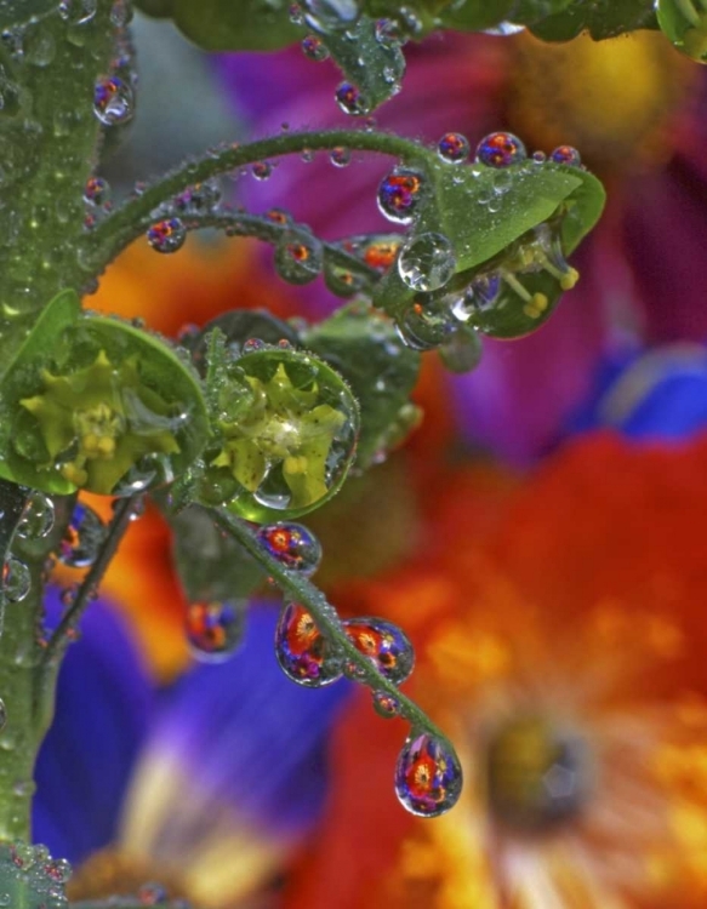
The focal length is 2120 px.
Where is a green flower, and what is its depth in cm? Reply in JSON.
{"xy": [101, 422], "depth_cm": 5.3}
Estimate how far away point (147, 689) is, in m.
0.14
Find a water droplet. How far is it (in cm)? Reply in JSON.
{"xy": [427, 776], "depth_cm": 6.0}
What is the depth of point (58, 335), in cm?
5.3
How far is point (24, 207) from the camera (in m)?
0.06
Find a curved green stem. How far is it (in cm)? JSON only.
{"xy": [232, 161], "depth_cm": 6.0}
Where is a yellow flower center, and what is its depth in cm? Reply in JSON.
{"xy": [599, 97], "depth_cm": 15.5}
